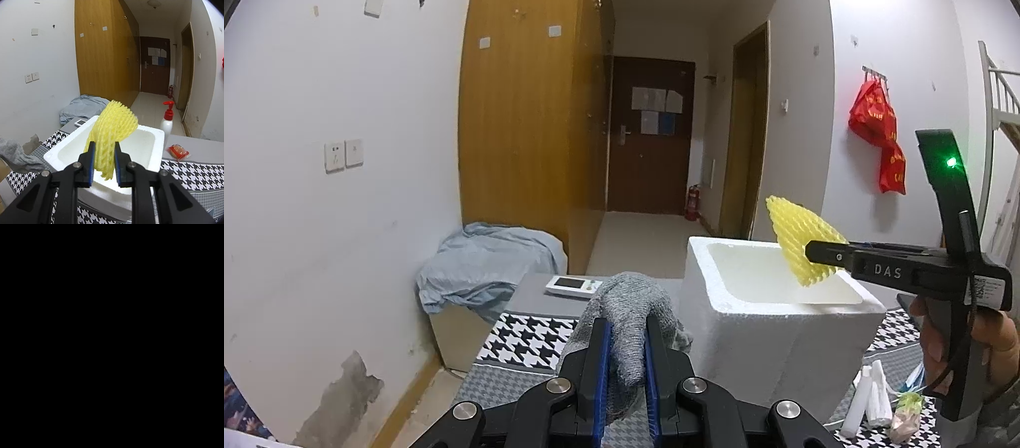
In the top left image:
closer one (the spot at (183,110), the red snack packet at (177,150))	The red snack packet at (177,150).
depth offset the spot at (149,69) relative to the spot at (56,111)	2.08 m.
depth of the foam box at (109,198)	0.09 m.
